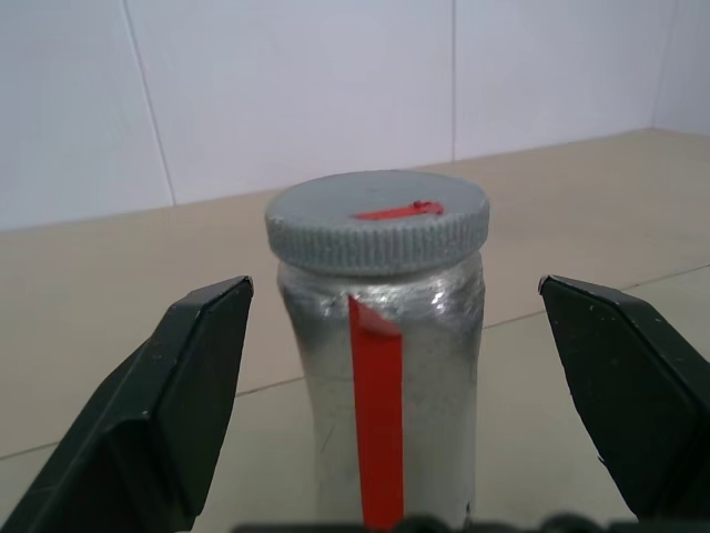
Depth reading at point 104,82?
approximately 47.7 cm
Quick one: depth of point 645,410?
approximately 6.7 cm
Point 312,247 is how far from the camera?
approximately 7.0 cm
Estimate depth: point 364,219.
approximately 7.2 cm
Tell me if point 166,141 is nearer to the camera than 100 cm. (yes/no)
yes
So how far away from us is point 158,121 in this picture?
approximately 50.5 cm
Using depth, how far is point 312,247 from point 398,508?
approximately 5.5 cm
